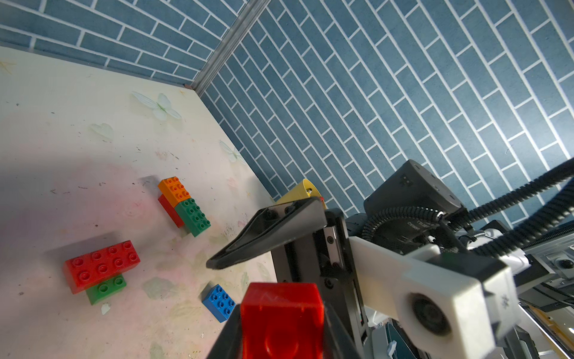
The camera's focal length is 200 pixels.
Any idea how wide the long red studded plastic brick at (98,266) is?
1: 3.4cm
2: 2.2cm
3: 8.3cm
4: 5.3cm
1
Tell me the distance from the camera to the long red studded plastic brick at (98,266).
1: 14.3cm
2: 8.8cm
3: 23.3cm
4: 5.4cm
3
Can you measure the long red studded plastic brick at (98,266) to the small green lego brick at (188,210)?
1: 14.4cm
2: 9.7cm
1
